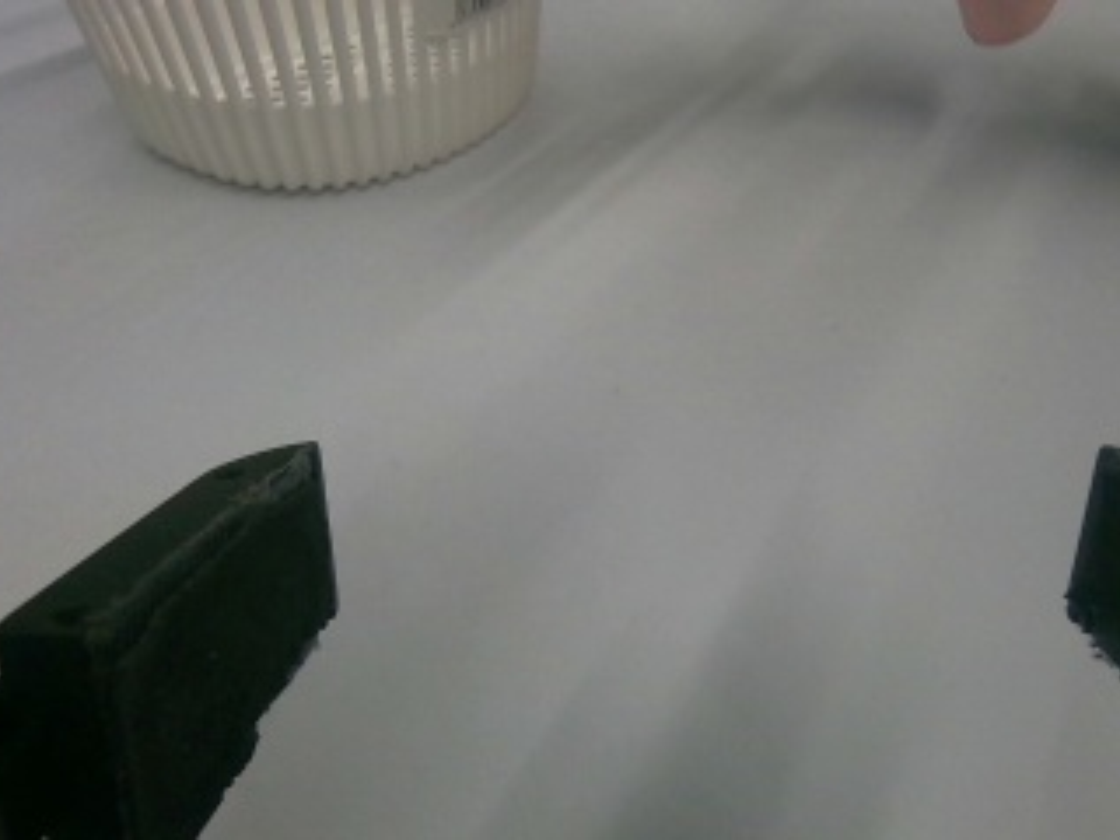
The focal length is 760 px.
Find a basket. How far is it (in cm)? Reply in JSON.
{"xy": [295, 96], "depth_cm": 21.3}
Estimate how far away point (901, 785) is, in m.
0.15
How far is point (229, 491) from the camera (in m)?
0.08
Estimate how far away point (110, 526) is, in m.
0.16
